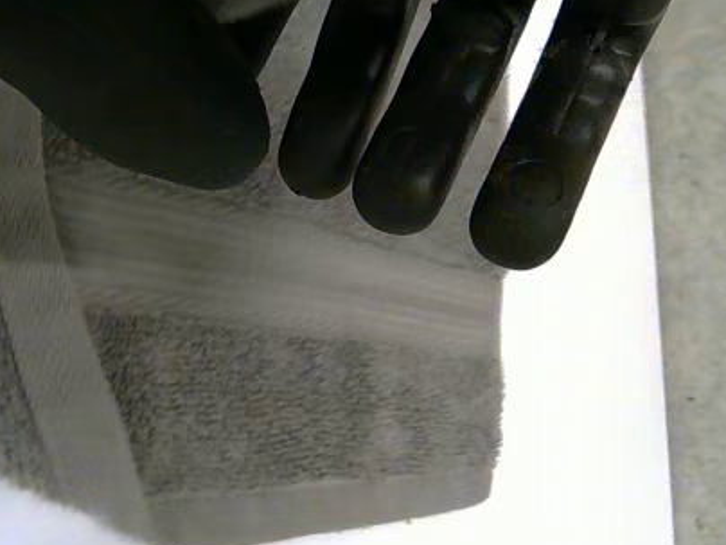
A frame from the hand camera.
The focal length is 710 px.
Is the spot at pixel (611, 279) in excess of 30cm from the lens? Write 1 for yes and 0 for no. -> 1
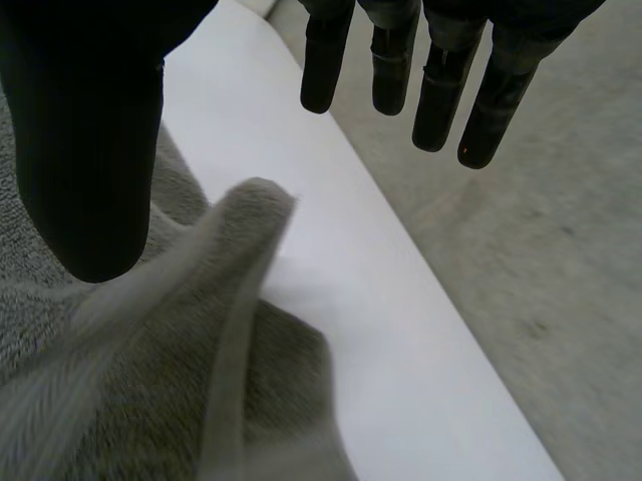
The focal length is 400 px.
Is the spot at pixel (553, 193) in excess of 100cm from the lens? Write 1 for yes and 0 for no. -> 0
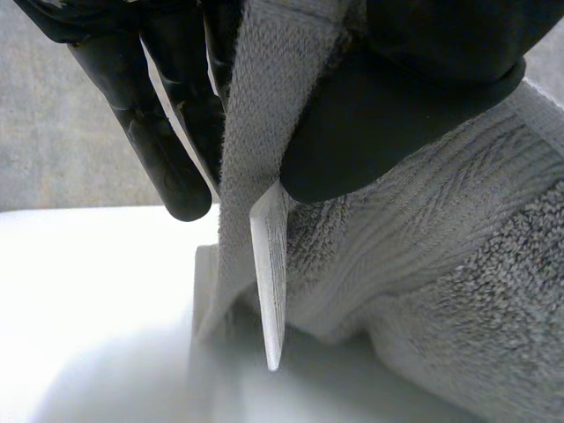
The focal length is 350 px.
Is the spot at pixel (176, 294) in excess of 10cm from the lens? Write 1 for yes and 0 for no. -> 1
